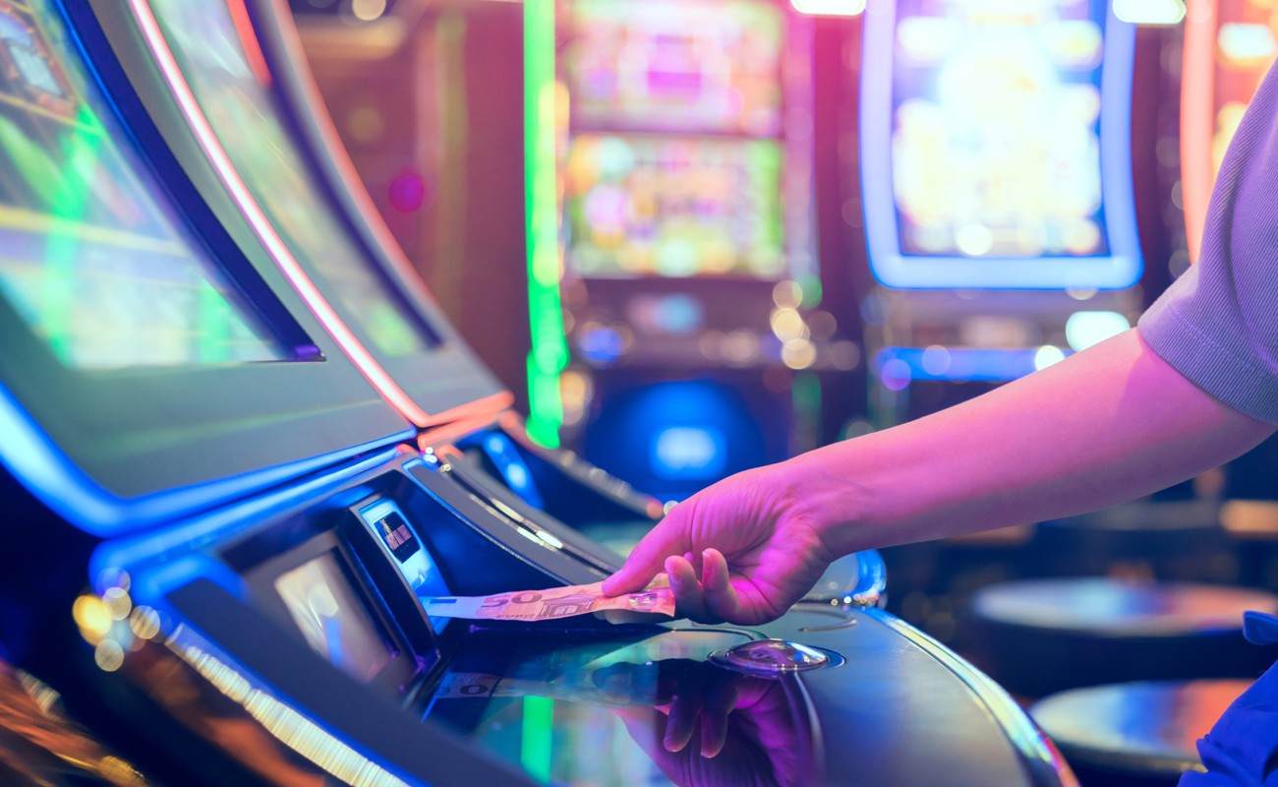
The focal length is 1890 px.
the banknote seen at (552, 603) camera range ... 1.06 meters
